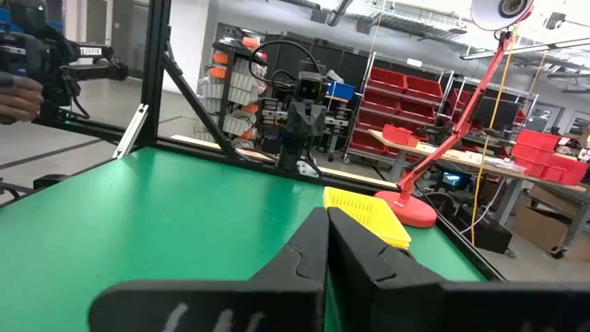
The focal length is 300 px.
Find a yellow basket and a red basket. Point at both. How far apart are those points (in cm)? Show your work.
Yellow basket: pixel (365, 207), depth ≈ 51.9 cm
Red basket: pixel (425, 88), depth ≈ 367.2 cm
Offset in the image plane ≈ 179.0 cm
Depth offset = 367.2 - 51.9 = 315.3 cm
Total distance = √(offset in the image plane² + depth offset²) = √(179.0² + 315.3²) = 362.6 cm
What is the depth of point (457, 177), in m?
3.12
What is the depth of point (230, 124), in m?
2.76
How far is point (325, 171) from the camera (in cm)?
82.4
